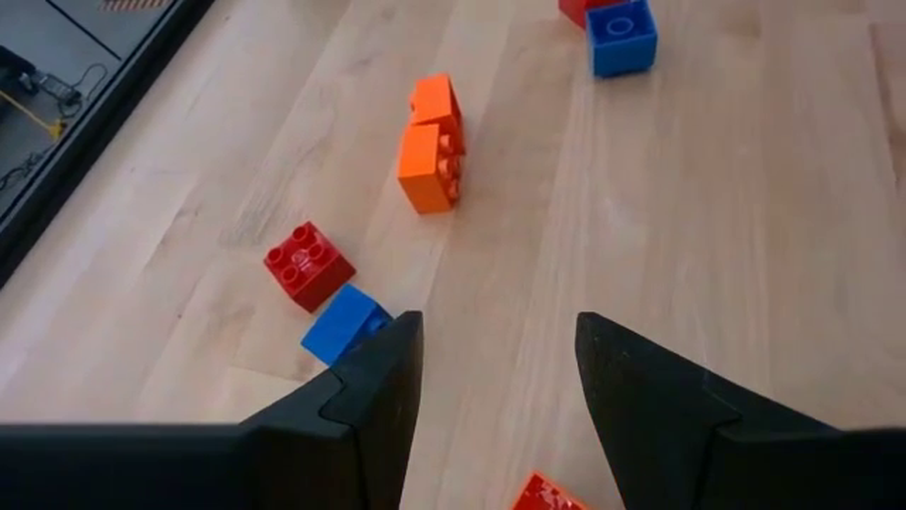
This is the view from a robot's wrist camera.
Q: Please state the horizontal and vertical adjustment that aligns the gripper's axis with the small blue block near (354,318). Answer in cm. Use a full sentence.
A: The sideways and vertical offset from the gripper's axis to the small blue block near (354,318) is 5.2 cm left and 3.0 cm down.
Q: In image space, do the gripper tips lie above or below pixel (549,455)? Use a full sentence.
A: The gripper tips appear above pixel (549,455) in the photo.
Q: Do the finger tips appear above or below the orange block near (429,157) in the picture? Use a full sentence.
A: The finger tips appear below the orange block near (429,157) in the picture.
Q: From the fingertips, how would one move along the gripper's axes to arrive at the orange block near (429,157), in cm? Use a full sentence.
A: Using the gripper's own axes, the move from the fingertips to the orange block near (429,157) is 2.4 cm left, 2.6 cm up and 12.6 cm forward.
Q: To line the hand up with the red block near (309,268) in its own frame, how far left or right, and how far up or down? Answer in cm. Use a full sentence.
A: To center the red block near (309,268) on the tool axis, the gripper moves 8.2 cm left and 2.4 cm down.
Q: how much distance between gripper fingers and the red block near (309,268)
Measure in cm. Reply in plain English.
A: Distance from the fingertips to the red block near (309,268): 13.9 cm.
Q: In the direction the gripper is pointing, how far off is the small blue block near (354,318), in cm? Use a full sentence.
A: To be level with the small blue block near (354,318), the gripper must still advance 7.1 cm.
